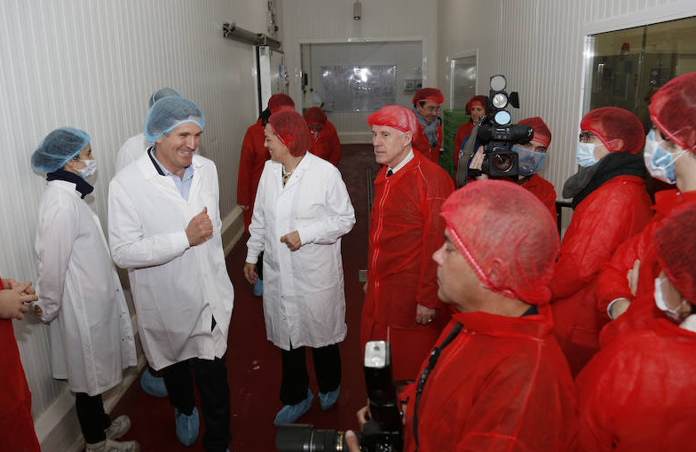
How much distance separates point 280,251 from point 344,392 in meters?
1.19

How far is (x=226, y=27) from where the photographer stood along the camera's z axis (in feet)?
20.7

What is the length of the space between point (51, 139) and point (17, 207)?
1.24ft

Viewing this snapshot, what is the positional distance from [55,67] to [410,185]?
2.06 m

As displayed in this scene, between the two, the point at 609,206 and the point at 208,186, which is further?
the point at 208,186

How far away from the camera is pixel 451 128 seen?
7.72 metres

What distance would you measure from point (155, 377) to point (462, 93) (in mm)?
7172

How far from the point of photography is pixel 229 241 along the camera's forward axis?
6199 millimetres

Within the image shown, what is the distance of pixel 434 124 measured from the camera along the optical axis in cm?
595

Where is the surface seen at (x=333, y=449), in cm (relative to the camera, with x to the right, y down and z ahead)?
(-4, 58, 128)

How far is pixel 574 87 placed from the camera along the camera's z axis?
3.83m

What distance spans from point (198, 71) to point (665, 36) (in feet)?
13.9

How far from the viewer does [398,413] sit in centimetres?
122

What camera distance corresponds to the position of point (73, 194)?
2.30 metres

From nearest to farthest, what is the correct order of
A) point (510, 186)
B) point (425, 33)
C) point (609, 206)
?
point (510, 186) < point (609, 206) < point (425, 33)

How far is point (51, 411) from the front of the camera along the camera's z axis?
260cm

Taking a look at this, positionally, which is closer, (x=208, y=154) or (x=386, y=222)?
(x=386, y=222)

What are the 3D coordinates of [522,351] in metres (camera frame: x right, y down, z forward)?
(0.37, 0.27, 1.06)

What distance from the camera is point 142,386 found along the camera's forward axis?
3361 millimetres

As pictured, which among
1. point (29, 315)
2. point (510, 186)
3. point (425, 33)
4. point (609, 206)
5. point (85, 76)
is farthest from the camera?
point (425, 33)

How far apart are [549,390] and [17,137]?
254 centimetres

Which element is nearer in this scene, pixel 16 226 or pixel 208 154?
pixel 16 226

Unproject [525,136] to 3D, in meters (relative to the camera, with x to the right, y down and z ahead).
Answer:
(0.86, -0.44, 2.40)
